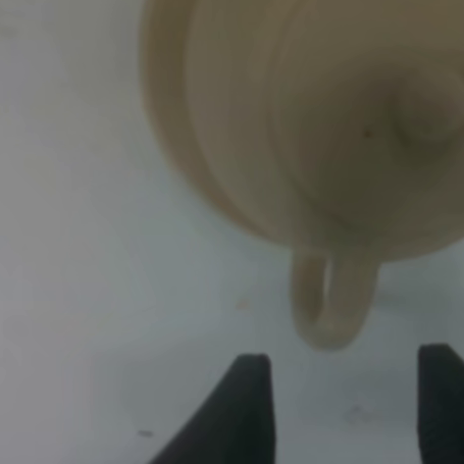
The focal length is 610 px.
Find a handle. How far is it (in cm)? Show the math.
Position in the image: (329, 320)
Endpoints: (291, 300), (370, 304)
Apparent span = √((370 - 291)² + (304 - 300)²) = 79 px
Real span ≈ 2.6 cm
Depth = focal length × real span / apparent span = 610 × 2.6 / 79 = 20.1 cm
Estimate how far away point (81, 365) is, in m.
0.18
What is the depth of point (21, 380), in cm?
18.2
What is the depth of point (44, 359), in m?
0.18
